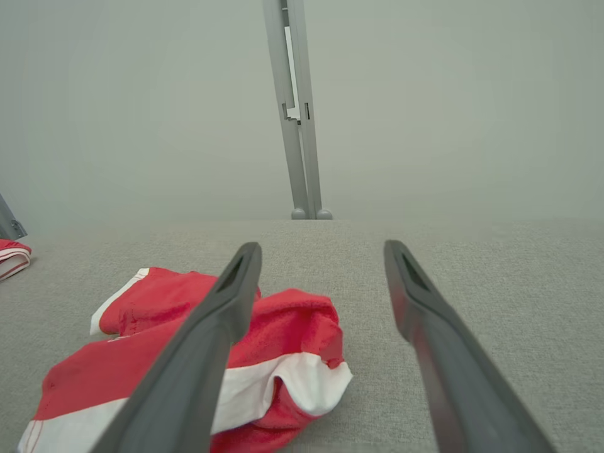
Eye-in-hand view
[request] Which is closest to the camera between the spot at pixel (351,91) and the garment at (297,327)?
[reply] The garment at (297,327).
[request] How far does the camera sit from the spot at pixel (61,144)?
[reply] 86.1 centimeters.
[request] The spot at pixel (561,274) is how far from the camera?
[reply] 31.5 centimeters.
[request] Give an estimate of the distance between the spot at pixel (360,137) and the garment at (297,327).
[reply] 55.2 centimeters.
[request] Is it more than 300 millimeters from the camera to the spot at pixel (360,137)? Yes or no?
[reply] Yes.
